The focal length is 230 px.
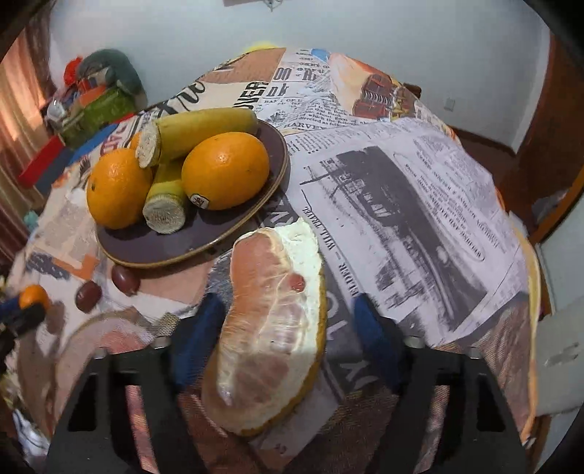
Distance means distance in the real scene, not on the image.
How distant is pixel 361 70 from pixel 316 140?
36.2 centimetres

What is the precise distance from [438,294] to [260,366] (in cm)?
11.8

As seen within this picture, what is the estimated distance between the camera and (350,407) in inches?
3.23

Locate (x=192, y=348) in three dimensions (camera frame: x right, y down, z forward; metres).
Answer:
(-0.035, 0.040, 0.074)

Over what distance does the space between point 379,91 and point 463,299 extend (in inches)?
15.06

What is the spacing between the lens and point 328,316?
0.112 m

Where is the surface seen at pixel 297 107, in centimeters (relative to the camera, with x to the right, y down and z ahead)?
(1.8, -20.0, 29.2)

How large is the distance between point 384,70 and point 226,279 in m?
1.504

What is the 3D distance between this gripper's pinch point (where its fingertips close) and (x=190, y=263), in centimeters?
6.8

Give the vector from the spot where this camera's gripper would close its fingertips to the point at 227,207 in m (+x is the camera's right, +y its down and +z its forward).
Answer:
(-0.039, -0.059, 0.014)

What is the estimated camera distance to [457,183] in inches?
7.05

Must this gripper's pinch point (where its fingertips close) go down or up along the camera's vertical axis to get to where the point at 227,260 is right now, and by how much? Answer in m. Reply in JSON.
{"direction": "up", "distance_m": 0.025}

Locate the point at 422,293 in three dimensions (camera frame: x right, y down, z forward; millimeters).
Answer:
(84, 31, 117)

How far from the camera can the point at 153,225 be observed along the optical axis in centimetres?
14.9

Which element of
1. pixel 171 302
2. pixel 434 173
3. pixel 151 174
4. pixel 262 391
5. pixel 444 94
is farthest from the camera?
pixel 444 94

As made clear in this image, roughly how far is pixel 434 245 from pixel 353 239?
71mm

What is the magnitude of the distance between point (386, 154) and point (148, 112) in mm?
388

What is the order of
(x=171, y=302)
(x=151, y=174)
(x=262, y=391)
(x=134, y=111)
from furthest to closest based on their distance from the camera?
(x=134, y=111) > (x=151, y=174) > (x=171, y=302) > (x=262, y=391)

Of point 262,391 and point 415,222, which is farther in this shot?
point 415,222

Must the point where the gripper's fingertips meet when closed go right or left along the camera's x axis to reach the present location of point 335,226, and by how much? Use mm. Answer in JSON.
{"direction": "right", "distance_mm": 32}

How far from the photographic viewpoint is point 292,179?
17.5cm

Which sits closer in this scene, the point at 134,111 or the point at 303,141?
the point at 303,141

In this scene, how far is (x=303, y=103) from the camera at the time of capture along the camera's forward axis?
296mm

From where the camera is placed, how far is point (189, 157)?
137 mm

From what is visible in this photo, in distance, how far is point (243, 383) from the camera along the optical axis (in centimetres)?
7.9

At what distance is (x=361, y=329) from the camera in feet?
0.318

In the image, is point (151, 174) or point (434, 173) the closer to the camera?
point (151, 174)
